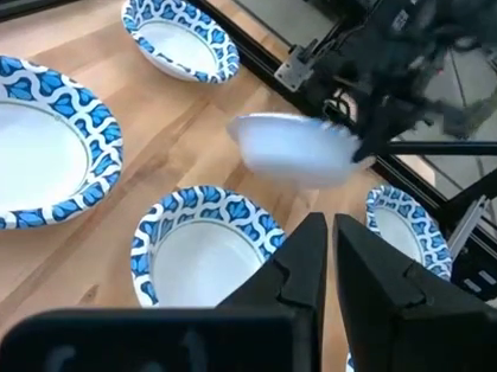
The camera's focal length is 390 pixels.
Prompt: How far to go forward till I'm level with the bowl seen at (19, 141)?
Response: approx. 28.4 cm

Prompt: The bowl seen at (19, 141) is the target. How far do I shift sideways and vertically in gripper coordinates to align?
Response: left by 30.0 cm, down by 6.0 cm

